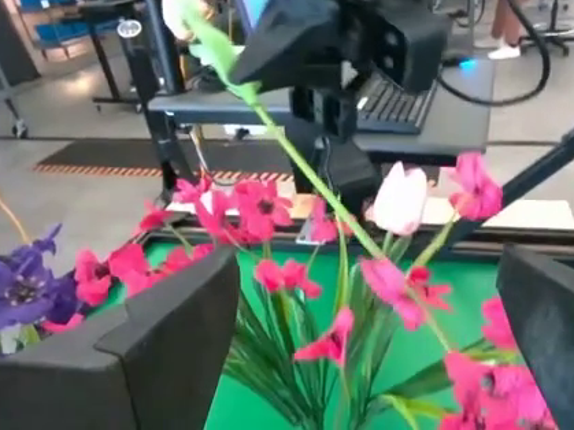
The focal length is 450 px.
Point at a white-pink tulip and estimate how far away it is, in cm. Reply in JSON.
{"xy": [399, 206], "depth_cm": 28.5}
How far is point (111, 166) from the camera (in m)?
3.178
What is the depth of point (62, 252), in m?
2.341
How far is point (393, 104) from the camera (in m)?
0.996
